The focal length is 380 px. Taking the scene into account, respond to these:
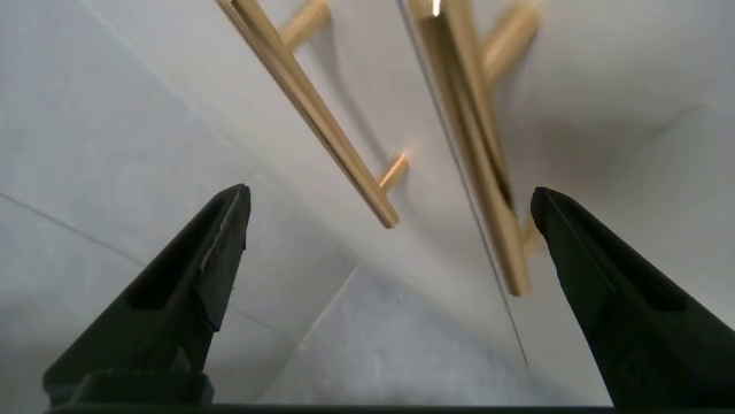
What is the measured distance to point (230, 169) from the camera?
60.7cm

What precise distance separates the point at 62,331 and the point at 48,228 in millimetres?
157

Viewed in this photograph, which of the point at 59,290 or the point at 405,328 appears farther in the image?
the point at 405,328

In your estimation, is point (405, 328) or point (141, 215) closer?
point (141, 215)

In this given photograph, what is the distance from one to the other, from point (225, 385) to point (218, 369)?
4.8cm

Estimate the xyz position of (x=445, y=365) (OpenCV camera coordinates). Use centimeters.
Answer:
(15.5, 31.1, 73.0)

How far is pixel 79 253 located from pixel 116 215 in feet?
0.218

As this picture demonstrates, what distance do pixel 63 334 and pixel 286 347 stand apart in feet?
1.408

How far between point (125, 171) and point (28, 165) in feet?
0.325

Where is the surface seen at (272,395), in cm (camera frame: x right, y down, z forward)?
(-21.2, 43.3, 85.3)

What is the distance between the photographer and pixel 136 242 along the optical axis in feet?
1.787

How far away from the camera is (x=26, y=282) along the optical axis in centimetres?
47.5

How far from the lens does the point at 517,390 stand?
662 mm

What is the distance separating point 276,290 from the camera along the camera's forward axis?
76.5 centimetres

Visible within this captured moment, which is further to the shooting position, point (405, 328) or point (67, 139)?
point (405, 328)

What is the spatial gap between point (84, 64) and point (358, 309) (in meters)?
0.668

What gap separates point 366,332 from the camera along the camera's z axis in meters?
0.828

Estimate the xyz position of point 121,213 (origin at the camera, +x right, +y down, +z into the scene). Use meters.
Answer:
(-0.339, 0.011, 0.519)

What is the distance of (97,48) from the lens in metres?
0.446

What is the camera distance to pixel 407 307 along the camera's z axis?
82.1cm

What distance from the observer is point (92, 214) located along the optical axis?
1.633 feet
